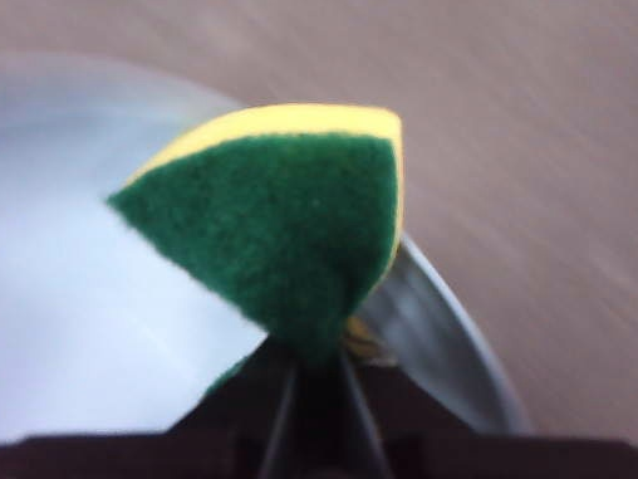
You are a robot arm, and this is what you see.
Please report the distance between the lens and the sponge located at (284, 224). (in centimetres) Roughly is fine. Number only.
10
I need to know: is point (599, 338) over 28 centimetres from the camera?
yes
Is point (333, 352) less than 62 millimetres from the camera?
no
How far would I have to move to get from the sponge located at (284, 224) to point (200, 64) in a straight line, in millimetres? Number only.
363
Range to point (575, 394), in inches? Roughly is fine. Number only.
14
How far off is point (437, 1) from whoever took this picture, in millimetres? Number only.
505
